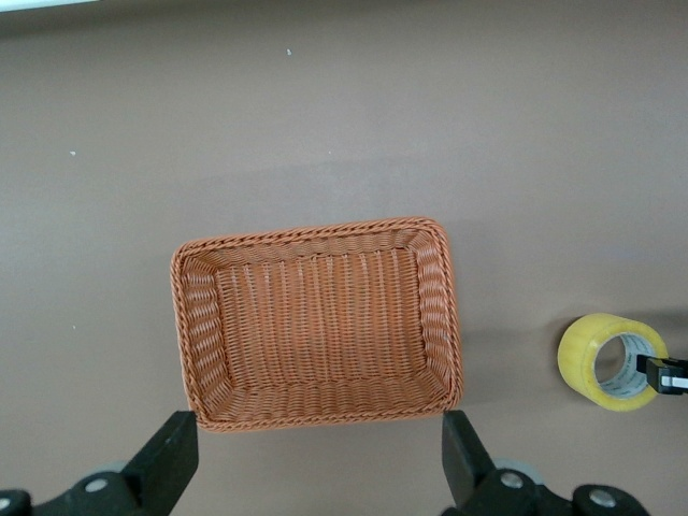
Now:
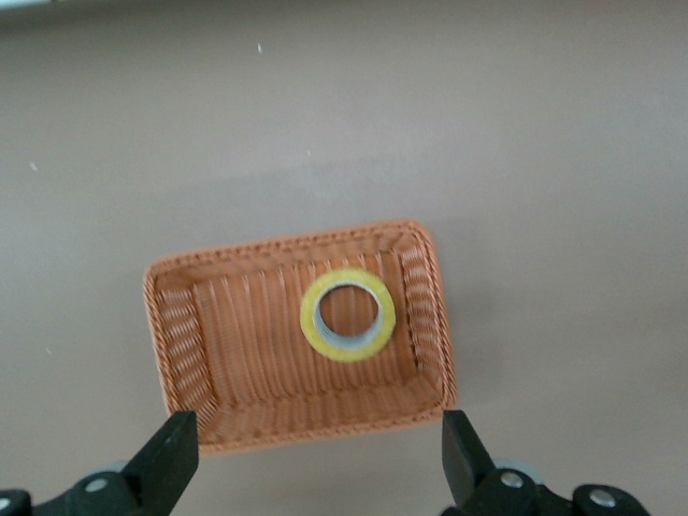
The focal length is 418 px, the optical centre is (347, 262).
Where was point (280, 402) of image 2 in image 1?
[291, 387]
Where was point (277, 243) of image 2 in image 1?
[298, 232]
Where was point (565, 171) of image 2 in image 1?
[580, 179]
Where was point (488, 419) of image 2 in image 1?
[493, 418]
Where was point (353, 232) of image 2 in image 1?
[371, 226]
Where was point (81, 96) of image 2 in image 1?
[122, 88]
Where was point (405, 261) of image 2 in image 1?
[420, 258]
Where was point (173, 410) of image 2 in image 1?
[190, 388]
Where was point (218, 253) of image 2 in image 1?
[242, 239]
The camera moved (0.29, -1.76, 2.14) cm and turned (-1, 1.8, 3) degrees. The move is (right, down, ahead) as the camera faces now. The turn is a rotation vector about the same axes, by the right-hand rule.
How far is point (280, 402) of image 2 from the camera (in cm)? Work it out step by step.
In image 1: (291, 387)
Lens distortion: small
Corrected for the turn = (291, 387) rotated by (1, -1.8, -3) degrees = (284, 383)
Shift in y = 383 - 402 = -19 px
Pixels from centre = 383 - 262 = 121 px
Depth = (focal length * move down - pixels from centre * move ahead) / shift = (418 * (-1.76) - 121 * 2.14) / (-19) = (-735.68 - 258.94) / (-19) = -994.62 / (-19) = 52.3 cm
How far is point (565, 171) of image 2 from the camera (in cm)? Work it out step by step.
In image 1: (580, 179)
Lens distortion: small
Corrected for the turn = (580, 179) rotated by (1, -1.8, -3) degrees = (559, 161)
Shift in y = 161 - 171 = -10 px
Pixels from centre = 161 - 262 = -101 px
Depth = (focal length * move down - pixels from centre * move ahead) / shift = (418 * (-1.76) - (-101) * 2.14) / (-10) = (-735.68 - (-216.14)) / (-10) = -519.54 / (-10) = 52.0 cm
